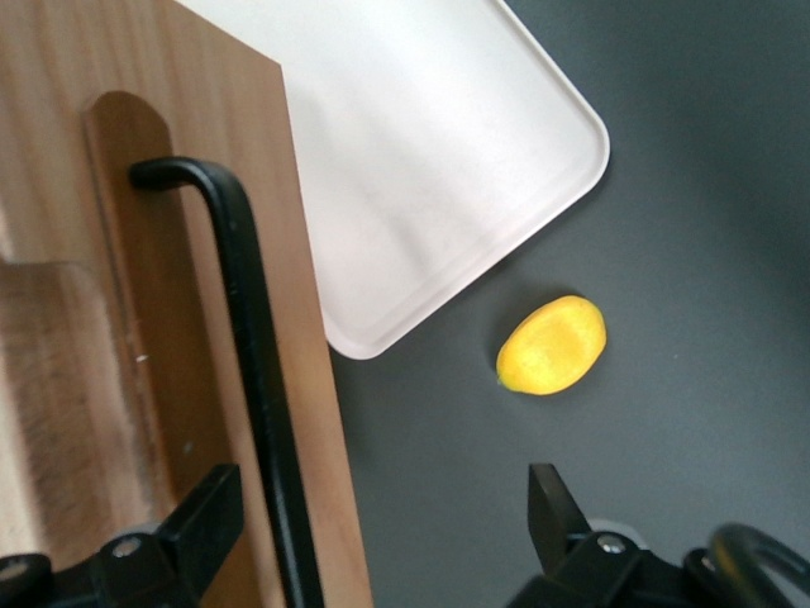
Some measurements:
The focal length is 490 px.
the yellow lemon at (561, 338) tip-to-tip length (mm):
82
the yellow lemon at (561, 338) span across (mm):
53
distance from camera to the yellow lemon at (561, 338) (mm):
331
the thin dark bar handle at (161, 174) camera depth (mm):
137
